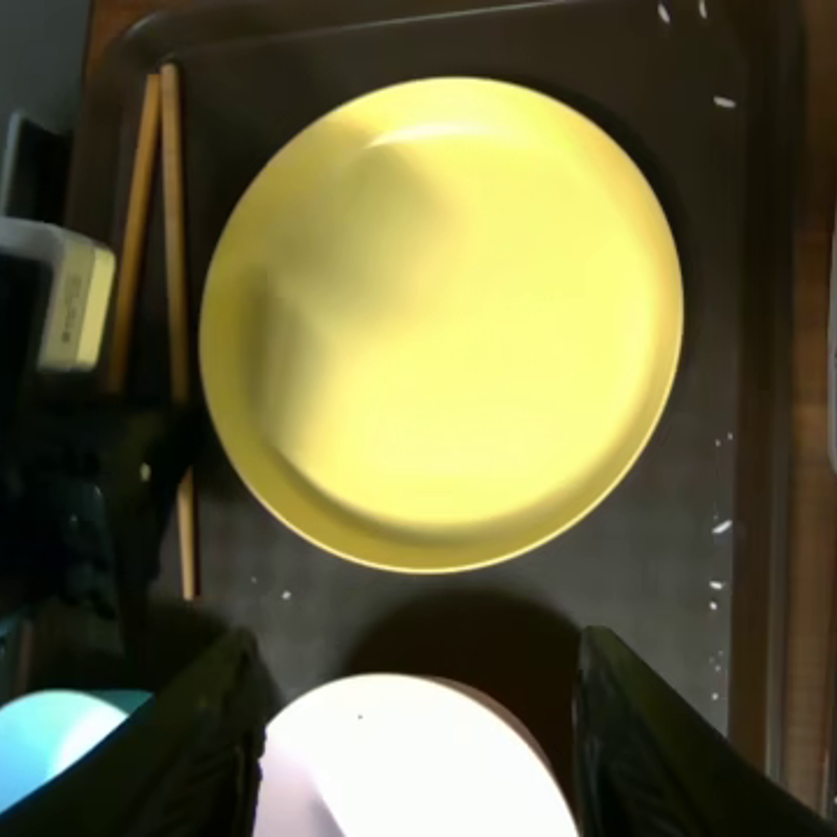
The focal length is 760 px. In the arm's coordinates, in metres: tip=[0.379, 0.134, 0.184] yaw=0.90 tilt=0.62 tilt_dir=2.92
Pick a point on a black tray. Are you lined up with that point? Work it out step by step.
Black tray: at (682, 82)
Where the gripper would land, going straight down: (567, 574)
Error right in the picture ≈ 0.046 m
Error up in the picture ≈ 0.181 m
Picture right, in the arm's axes = (cos(yaw), sin(yaw)) = (cos(0.90), sin(0.90)) = (0.622, 0.783)
Picture up, in the arm's axes = (-sin(yaw), cos(yaw)) = (-0.783, 0.622)
Move = error right × picture right + error up × picture up = 0.046 × (0.622, 0.783) + 0.181 × (-0.783, 0.622) = (-0.113, 0.149) m
Target = tip + move = (0.379, 0.134) + (-0.113, 0.149) = (0.266, 0.283) m
Length of the move = √((-0.113)² + 0.149²) = 0.187 m
Lined up (within 0.02 m)? 0.187 ≥ 0.02, so no
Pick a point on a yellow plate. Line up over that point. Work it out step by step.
Yellow plate: at (445, 317)
Where the gripper would land, going straight down: (567, 574)
Error right in the picture ≈ -0.045 m
Error up in the picture ≈ 0.097 m
Picture right, in the arm's axes = (cos(yaw), sin(yaw)) = (cos(0.90), sin(0.90)) = (0.622, 0.783)
Picture up, in the arm's axes = (-sin(yaw), cos(yaw)) = (-0.783, 0.622)
Move = error right × picture right + error up × picture up = -0.045 × (0.622, 0.783) + 0.097 × (-0.783, 0.622) = (-0.104, 0.025) m
Target = tip + move = (0.379, 0.134) + (-0.104, 0.025) = (0.275, 0.159) m
Length of the move = √((-0.104)² + 0.025²) = 0.107 m
Already lined up (within 0.02 m)? 0.107 ≥ 0.02, so no
